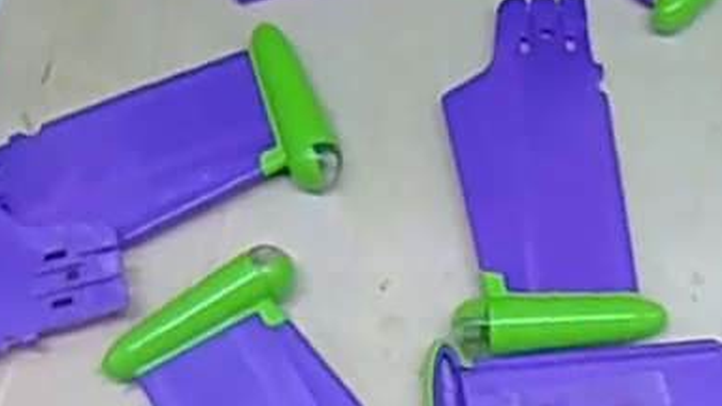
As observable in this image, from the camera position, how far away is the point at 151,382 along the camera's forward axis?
0.255 meters

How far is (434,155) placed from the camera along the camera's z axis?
0.914ft

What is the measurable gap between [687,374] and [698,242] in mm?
32

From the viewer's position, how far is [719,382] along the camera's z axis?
247 millimetres

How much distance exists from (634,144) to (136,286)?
0.118m

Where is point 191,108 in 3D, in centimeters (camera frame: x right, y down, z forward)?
(-4.0, -2.2, 28.1)

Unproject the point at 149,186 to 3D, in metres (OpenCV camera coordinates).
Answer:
(-0.048, -0.004, 0.273)

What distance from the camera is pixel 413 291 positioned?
0.874 feet

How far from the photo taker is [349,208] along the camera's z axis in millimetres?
276

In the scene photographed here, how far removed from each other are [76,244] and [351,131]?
6.8 cm

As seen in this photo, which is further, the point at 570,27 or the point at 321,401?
the point at 570,27

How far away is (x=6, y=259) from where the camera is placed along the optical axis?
0.878 ft

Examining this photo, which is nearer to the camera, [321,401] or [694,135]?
[321,401]

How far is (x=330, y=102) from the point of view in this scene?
0.941 ft

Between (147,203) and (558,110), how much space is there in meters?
0.097

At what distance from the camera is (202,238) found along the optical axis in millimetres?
273

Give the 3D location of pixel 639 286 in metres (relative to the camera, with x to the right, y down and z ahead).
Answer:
(0.061, 0.018, 0.258)

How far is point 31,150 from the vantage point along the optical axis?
28.3 centimetres

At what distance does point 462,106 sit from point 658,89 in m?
0.047

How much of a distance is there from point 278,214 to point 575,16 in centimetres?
8.8

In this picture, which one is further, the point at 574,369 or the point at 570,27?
the point at 570,27
